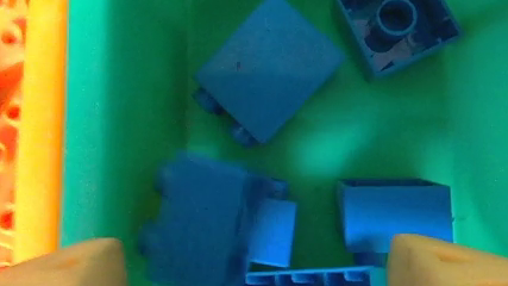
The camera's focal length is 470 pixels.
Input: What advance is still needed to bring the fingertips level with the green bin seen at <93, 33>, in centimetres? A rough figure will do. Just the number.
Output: 3
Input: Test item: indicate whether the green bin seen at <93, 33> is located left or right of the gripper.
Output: left
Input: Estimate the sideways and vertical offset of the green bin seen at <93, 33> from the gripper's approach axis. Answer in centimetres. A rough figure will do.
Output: 4 to the left / 4 up
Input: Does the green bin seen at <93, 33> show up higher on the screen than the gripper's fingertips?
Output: yes
